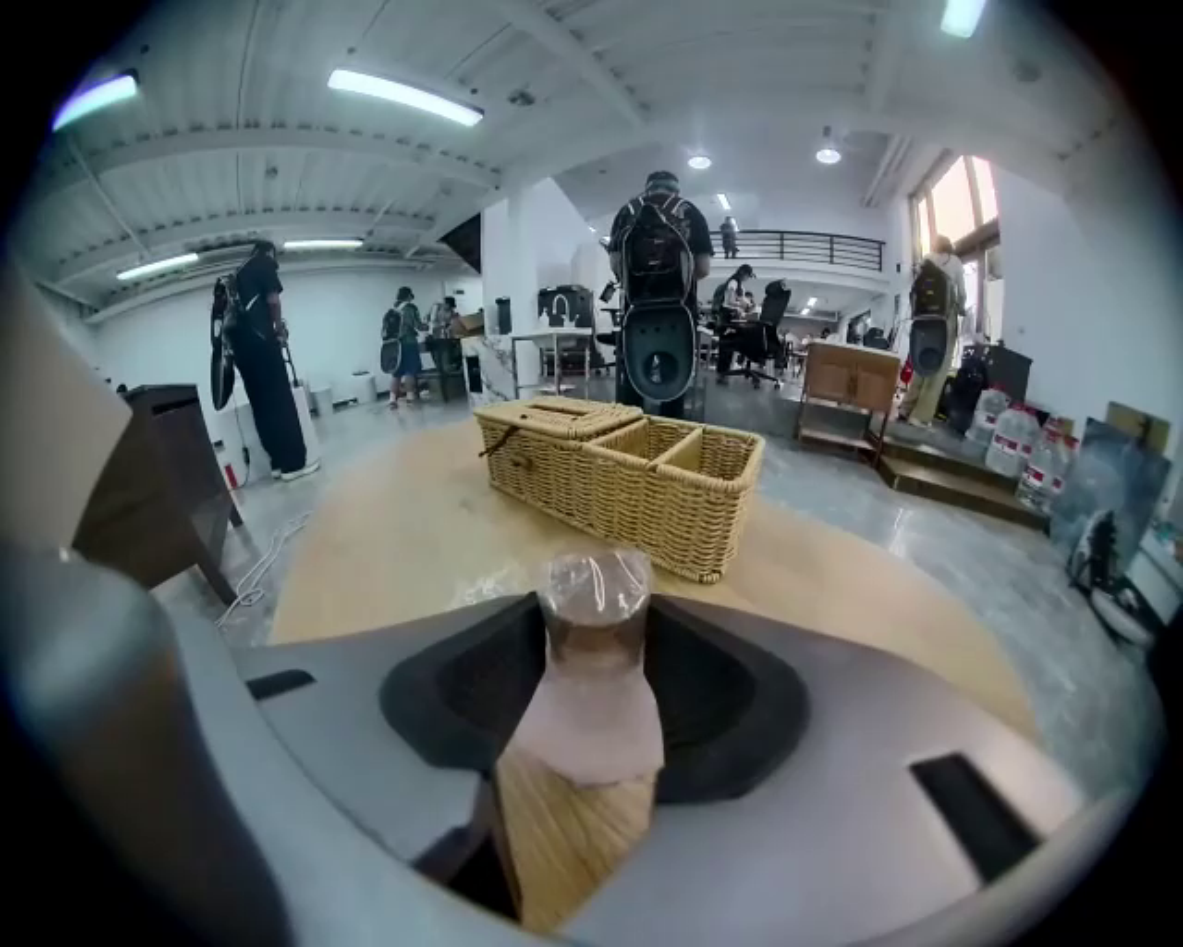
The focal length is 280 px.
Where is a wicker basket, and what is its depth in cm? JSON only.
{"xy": [620, 465], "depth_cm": 22.5}
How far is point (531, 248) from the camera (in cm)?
279.8
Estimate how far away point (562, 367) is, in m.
3.290
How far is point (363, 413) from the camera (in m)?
3.384
